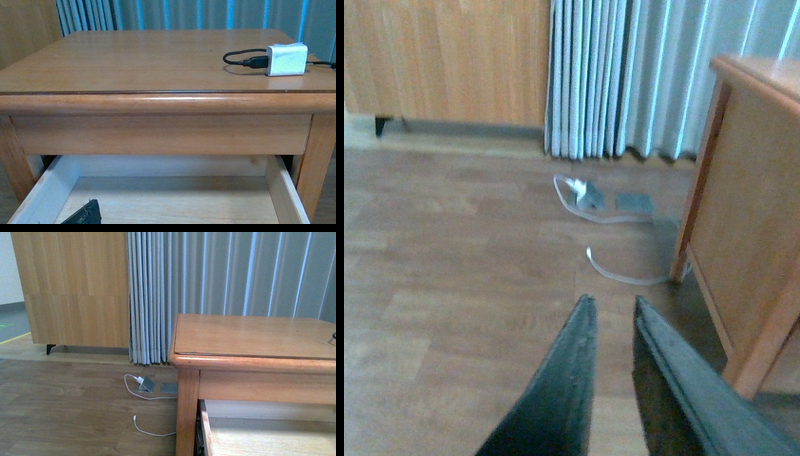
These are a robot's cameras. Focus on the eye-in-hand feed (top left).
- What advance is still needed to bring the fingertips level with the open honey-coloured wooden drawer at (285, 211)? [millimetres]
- ~218mm
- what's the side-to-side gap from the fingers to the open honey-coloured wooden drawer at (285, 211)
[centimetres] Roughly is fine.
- 12cm right
